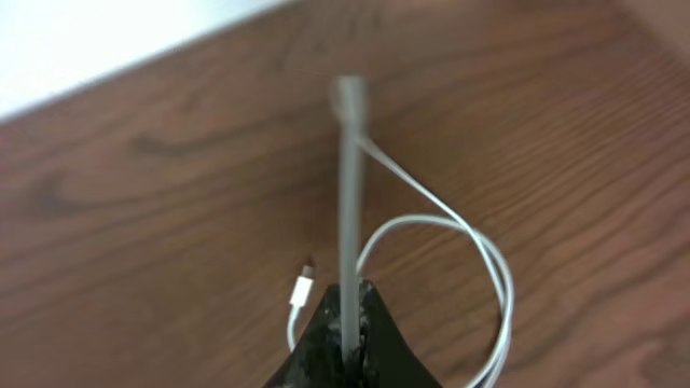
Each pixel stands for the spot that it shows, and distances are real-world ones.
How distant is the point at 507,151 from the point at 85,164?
312 millimetres

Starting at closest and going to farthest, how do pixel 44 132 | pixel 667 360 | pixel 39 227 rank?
pixel 667 360, pixel 39 227, pixel 44 132

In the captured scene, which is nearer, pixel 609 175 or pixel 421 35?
pixel 609 175

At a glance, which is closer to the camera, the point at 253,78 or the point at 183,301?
the point at 183,301

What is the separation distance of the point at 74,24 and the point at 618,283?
0.398m

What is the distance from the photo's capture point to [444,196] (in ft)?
0.797

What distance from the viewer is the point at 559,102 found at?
0.876 ft

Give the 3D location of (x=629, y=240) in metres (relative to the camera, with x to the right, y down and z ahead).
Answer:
(0.190, 0.032, 0.229)

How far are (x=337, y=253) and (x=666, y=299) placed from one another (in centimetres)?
20.8

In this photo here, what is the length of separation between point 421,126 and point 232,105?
146 millimetres

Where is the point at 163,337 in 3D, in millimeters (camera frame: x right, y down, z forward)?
(-111, 90, 216)

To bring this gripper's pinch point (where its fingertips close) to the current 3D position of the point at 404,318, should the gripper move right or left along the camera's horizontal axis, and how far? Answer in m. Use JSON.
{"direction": "right", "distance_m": 0.039}

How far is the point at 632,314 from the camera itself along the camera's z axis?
8.43 inches

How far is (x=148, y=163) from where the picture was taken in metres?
0.258

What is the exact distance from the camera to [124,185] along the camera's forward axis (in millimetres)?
252

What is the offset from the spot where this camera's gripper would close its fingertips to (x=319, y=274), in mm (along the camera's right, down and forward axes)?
(-14, 18, 132)

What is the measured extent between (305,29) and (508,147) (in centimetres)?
19.0

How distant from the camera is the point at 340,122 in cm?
26.5

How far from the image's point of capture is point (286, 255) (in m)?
0.232

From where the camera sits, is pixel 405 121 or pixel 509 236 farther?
pixel 405 121

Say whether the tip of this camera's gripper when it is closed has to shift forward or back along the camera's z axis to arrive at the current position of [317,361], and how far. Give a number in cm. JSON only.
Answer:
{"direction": "back", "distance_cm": 3.3}

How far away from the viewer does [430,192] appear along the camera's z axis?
244 millimetres

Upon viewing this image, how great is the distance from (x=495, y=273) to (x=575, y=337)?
0.058 metres

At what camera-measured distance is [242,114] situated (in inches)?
10.62

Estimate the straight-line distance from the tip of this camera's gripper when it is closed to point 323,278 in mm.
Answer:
133

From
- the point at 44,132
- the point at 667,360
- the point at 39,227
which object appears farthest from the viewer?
the point at 44,132

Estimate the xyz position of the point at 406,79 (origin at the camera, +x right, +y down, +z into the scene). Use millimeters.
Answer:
(52, -90, 277)
